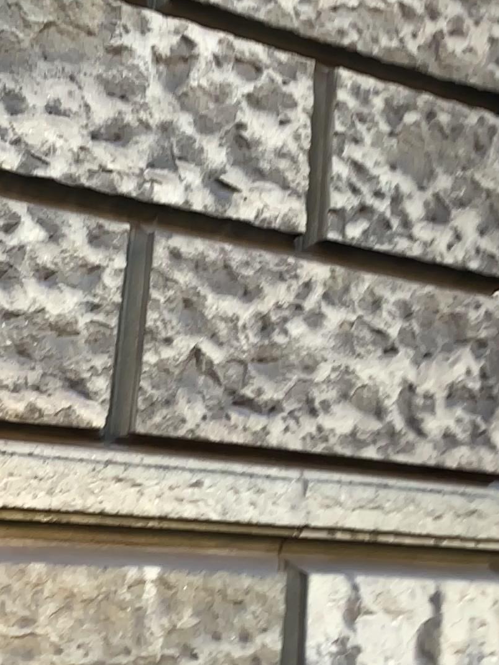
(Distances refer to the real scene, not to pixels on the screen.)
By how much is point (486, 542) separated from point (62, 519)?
1.07 meters

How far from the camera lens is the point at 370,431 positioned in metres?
2.33

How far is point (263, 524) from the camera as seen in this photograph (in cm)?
216

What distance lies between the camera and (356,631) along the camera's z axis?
224cm

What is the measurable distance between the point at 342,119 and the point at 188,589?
1161 mm

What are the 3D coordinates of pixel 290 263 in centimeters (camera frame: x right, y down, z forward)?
(10, -16, 231)

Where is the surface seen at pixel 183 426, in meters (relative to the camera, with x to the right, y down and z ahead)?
(-0.14, 0.20, 2.13)

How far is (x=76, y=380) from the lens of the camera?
2.02m

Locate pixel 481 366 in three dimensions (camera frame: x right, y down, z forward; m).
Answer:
(0.59, 0.08, 2.51)

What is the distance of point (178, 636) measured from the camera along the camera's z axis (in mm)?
2054

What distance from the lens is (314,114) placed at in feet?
7.79

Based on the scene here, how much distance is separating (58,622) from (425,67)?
1623 millimetres

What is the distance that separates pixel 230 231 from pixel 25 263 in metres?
0.49

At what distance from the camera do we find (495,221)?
260cm

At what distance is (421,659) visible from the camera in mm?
2305

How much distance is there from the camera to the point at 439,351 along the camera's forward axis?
2.45 meters
